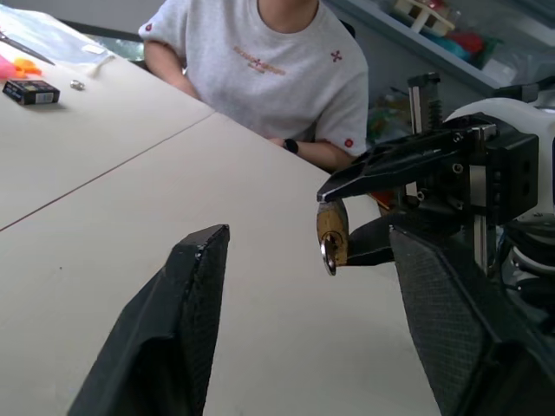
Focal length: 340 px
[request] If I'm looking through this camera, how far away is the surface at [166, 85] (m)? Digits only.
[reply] 0.655
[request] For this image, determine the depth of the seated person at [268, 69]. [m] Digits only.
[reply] 0.758
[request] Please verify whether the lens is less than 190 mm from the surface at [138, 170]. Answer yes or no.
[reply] No
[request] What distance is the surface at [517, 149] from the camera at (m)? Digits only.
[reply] 0.137
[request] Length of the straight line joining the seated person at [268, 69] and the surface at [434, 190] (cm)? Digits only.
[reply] 66.4
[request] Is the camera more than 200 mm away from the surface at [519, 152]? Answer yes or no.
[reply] No
